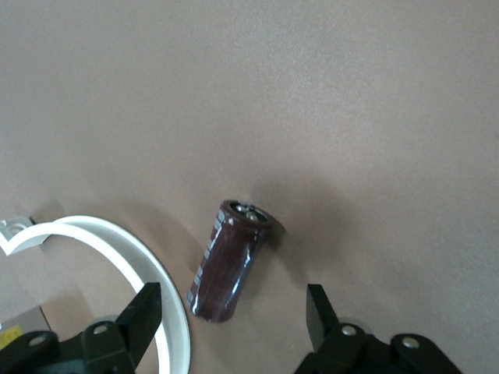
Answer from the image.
If the white curved strip and the dark brown electrolytic capacitor swapped places, on which side of the white curved strip would the dark brown electrolytic capacitor then be in the image, left or right?

Left

Looking at a see-through print of this image from the printed side, is the white curved strip to the left or right of the dark brown electrolytic capacitor?

Left

